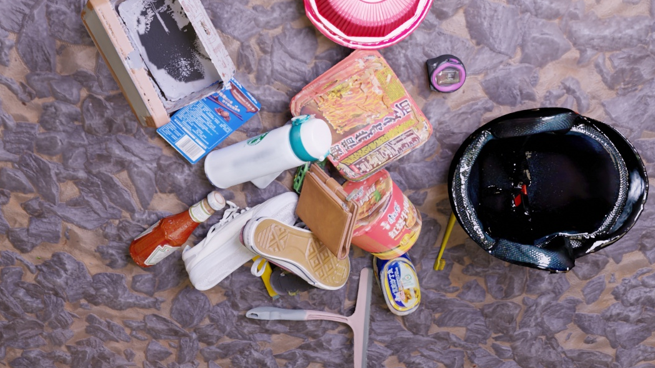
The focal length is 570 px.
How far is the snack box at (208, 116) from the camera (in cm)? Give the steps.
Edges: (173, 147), (245, 88)
Physical size across the line of sight ~ 15.0 cm
Apparent size = sqrt((245 - 173)**2 + (147 - 88)**2) = 93 px
Distance from the camera = focal length * physical size / apparent size = 570 * 15.0 / 93 = 91.9 cm
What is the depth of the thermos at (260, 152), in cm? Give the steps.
Edges: (208, 180), (330, 131)
Physical size across the line of sight ~ 20.4 cm
Apparent size = sqrt((330 - 208)**2 + (180 - 131)**2) = 131 px
Distance from the camera = focal length * physical size / apparent size = 570 * 20.4 / 131 = 88.8 cm
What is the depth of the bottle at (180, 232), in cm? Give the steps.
Edges: (132, 258), (222, 195)
Physical size across the line of sight ~ 19.8 cm
Apparent size = sqrt((222 - 132)**2 + (258 - 195)**2) = 110 px
Distance from the camera = focal length * physical size / apparent size = 570 * 19.8 / 110 = 102.6 cm
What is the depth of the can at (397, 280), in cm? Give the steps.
Edges: (378, 257), (401, 316)
Physical size across the line of sight ~ 11.8 cm
Apparent size = sqrt((401 - 378)**2 + (316 - 257)**2) = 63 px
Distance from the camera = focal length * physical size / apparent size = 570 * 11.8 / 63 = 106.8 cm
